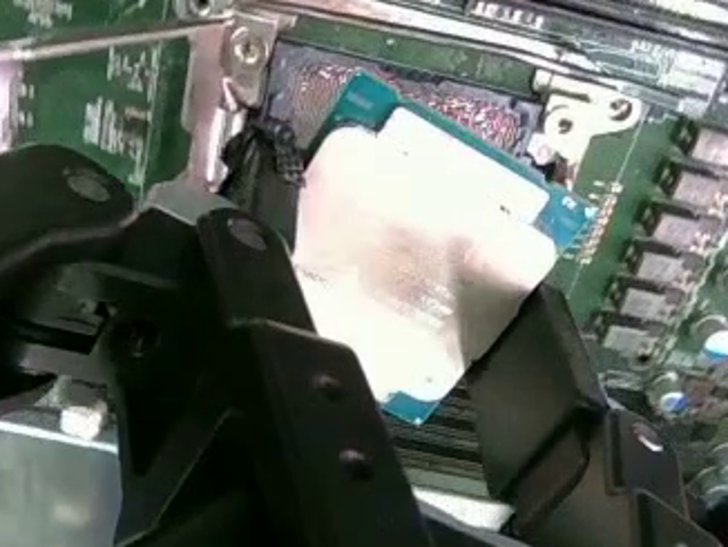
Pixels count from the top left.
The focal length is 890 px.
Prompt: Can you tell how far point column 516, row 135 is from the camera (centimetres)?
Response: 19.9 centimeters.

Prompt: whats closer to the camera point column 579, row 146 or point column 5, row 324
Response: Point column 5, row 324.

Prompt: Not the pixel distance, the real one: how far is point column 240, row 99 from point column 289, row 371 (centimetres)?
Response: 12.2 centimeters.

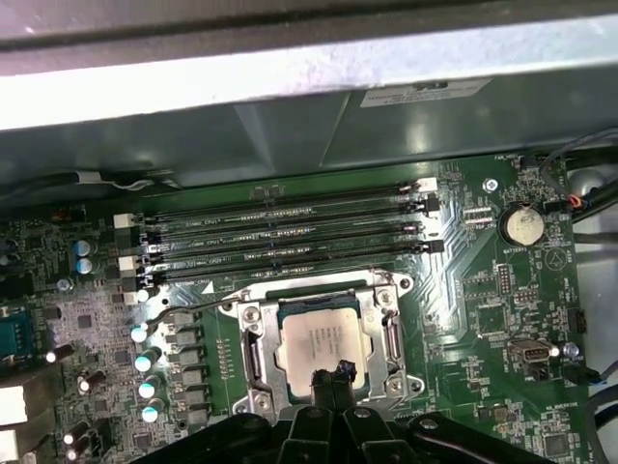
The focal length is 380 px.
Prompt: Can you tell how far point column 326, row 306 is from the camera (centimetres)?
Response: 19.9 centimeters.

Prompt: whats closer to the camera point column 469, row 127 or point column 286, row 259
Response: Point column 469, row 127.

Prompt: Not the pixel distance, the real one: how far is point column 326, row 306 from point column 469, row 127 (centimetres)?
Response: 10.9 centimeters.

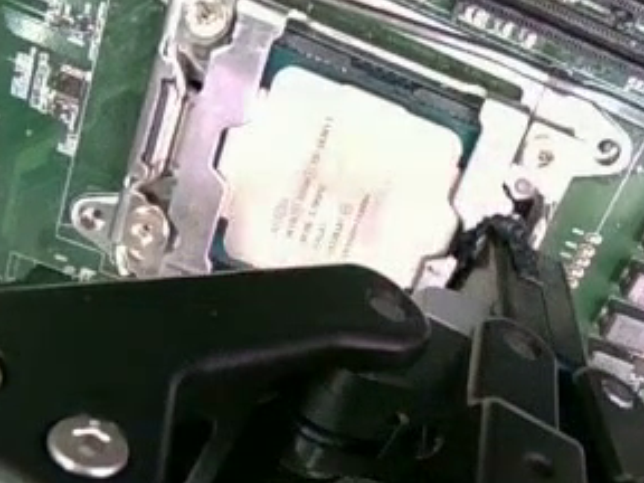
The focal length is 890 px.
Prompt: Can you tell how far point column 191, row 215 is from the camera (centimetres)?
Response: 19.2 centimeters.

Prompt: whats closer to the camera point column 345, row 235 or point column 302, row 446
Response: Point column 302, row 446.

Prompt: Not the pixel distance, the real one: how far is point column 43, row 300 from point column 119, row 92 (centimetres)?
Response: 10.9 centimeters.

